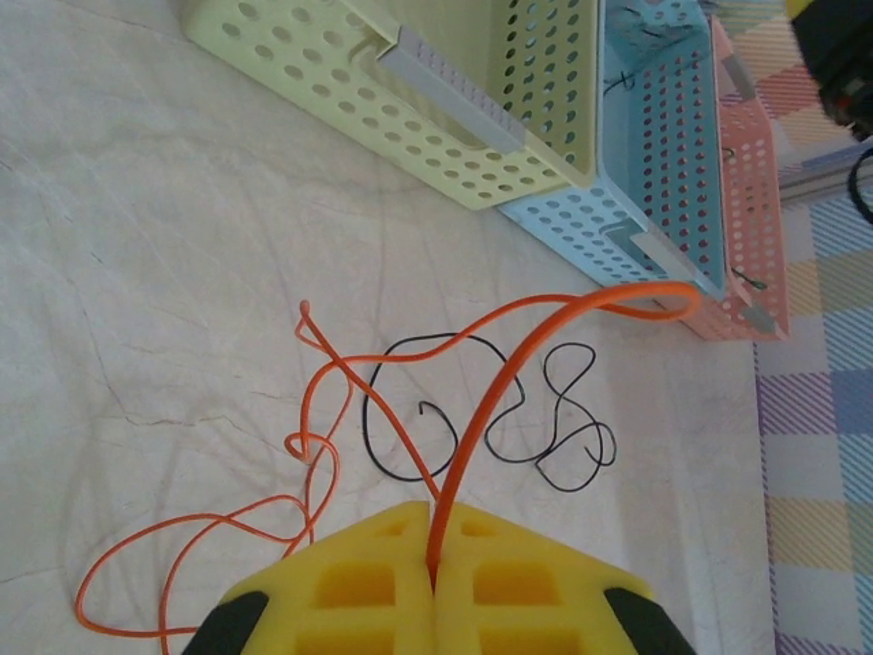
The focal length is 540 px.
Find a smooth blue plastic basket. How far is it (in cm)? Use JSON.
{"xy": [647, 224], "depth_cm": 33.3}
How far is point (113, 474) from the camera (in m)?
0.187
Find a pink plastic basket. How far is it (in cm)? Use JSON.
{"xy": [753, 310], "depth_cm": 48.6}
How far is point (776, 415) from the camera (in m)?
0.778
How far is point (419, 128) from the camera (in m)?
0.263
